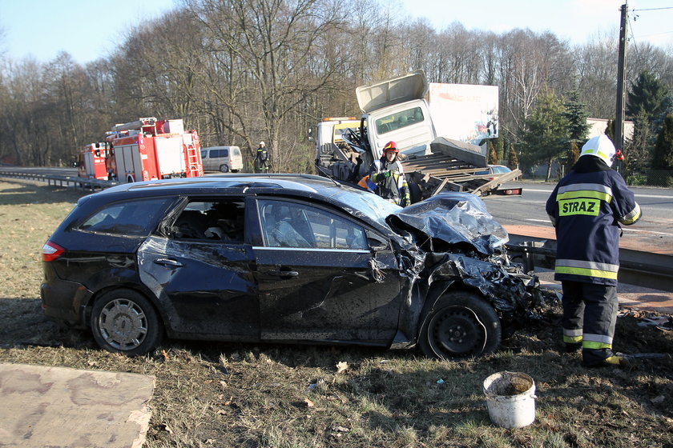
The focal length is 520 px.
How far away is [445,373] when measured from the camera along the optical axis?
3.91 m

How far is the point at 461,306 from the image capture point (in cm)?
408

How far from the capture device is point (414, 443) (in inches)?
119

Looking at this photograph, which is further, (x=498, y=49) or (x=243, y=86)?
(x=498, y=49)

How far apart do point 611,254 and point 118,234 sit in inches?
158

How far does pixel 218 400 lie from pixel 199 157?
2063 centimetres

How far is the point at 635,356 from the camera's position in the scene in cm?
400

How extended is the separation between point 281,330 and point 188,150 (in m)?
19.6

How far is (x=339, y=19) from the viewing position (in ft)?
80.7

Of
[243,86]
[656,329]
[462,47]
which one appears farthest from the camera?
[462,47]

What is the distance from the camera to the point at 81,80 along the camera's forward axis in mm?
62344

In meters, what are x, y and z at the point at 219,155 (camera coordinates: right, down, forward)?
(-7.79, -4.58, 34.53)

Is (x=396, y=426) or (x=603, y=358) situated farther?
(x=603, y=358)

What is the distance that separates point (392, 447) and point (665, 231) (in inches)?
407

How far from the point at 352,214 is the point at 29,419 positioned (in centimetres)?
259

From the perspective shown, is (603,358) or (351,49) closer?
(603,358)

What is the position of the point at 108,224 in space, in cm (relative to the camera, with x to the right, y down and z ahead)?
(-202, 0, 458)

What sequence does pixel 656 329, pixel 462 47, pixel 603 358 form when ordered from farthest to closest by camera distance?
1. pixel 462 47
2. pixel 656 329
3. pixel 603 358

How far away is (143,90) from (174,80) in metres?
7.60

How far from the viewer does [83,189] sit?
1017 inches

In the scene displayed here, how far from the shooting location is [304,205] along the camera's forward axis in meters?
4.27

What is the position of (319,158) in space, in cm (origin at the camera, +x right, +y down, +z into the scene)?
(-56, -211, 1673)

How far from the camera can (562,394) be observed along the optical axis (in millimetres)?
3506
